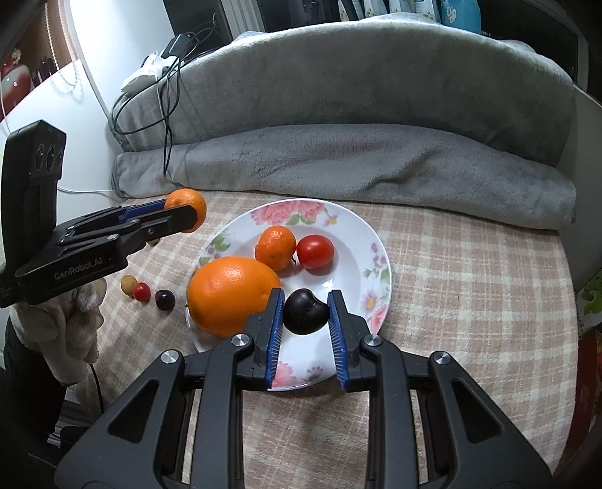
how much further back is the red tomato at (315, 251) compared to the dark plum at (304, 311)
Measure in cm. Use a full sentence.
The depth of the red tomato at (315, 251) exceeds that of the dark plum at (304, 311) by 9.0 centimeters.

What distance separates the rolled grey blanket at (338, 165) from the camera (cm)? Use a full sentence.
The rolled grey blanket at (338, 165) sits 25.8 centimeters from the camera.

Please compute the straight-line distance between the rolled grey blanket at (338, 165) and the red tomato at (315, 251). Measure in cm. Use a full sentence.
The straight-line distance between the rolled grey blanket at (338, 165) and the red tomato at (315, 251) is 11.6 centimeters.

Which of the spot at (283, 314) and the cherry tomato at (142, 291) is at the greater distance from the camera? Use a full sentence.
Comparing how far the spot at (283, 314) and the cherry tomato at (142, 291) are from the camera, the farther is the cherry tomato at (142, 291).

i need the depth for the dark grape at (165, 299)
Measure in cm. Use a full sentence.
The camera is separated from the dark grape at (165, 299) by 21.5 centimeters.

Distance of the plate at (361, 240) from the lens (cm)? Use a full sentence.
Seen from the camera, the plate at (361, 240) lies at a depth of 19.7 centimeters.

Find out if the spot at (325, 280) is farther than 30 centimeters from the camera
True or false?
False

